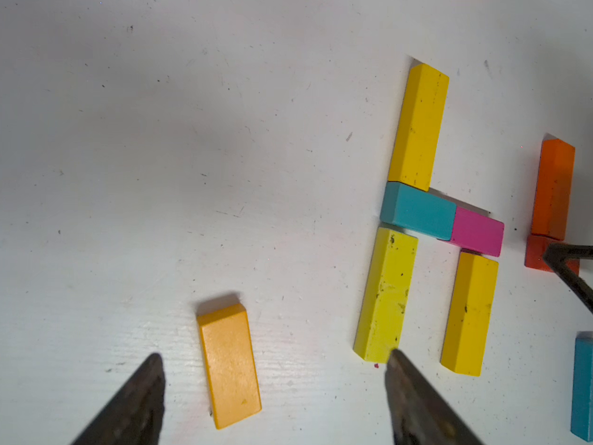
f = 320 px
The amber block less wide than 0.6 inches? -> no
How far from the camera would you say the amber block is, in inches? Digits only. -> 7.3
